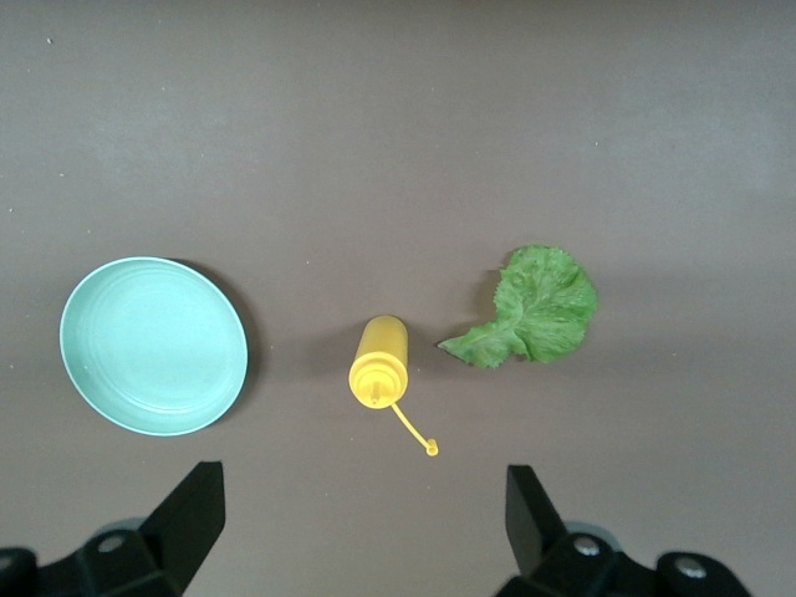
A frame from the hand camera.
Input: What forward distance along the approach axis separates the fingertips from the ruffled green lettuce leaf at x=527, y=309?
Output: Looks like 33.9 cm.
Input: In the left-right direction, how far is the ruffled green lettuce leaf at x=527, y=309 from the fingers?
Output: 14.6 cm to the right, roughly.
Input: In the wrist cam, what up/down offset separates the end effector's pointing axis from the ruffled green lettuce leaf at x=527, y=309?
Output: Approximately 1.2 cm up.
